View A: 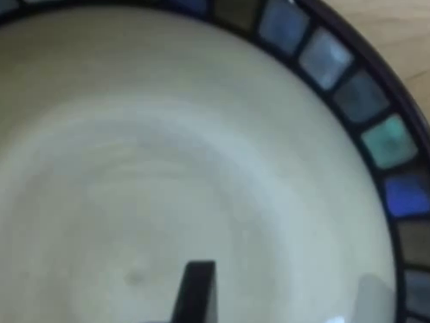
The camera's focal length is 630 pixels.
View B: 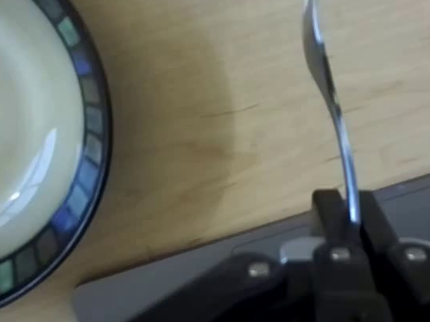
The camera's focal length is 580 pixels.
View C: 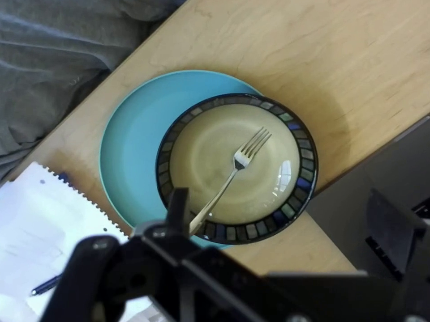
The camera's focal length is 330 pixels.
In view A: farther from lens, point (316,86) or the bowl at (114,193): The bowl at (114,193).
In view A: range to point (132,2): 0.183m.
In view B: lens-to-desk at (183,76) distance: 0.326m.
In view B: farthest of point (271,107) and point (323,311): Point (271,107).
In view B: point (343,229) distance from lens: 0.141m.
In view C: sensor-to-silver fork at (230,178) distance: 0.442m.
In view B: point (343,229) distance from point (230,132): 0.197m.
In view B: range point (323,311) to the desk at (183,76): 0.241m.
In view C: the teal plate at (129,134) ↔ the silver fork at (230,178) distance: 0.147m.
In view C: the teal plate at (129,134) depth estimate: 0.437m.
